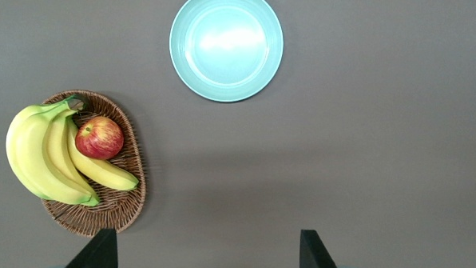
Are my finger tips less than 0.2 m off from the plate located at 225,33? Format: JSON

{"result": false}

